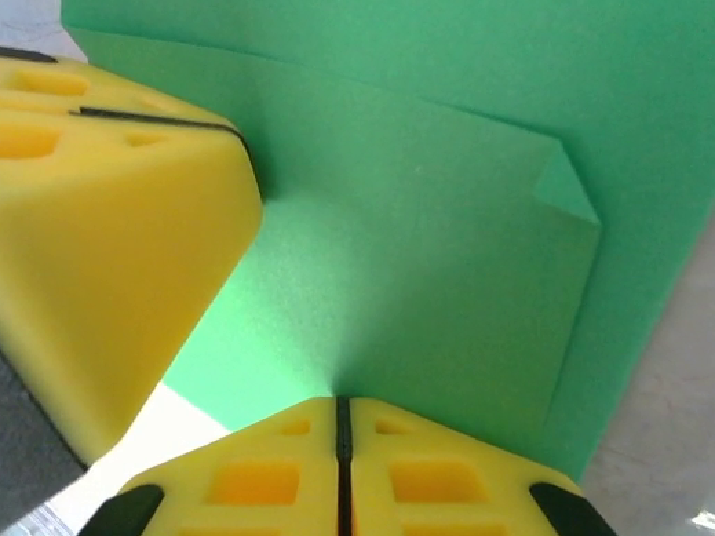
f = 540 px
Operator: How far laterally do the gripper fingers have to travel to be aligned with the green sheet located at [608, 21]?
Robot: 2.3 cm right to line up with the green sheet located at [608, 21].
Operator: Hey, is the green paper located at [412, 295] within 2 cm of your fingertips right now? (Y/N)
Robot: N
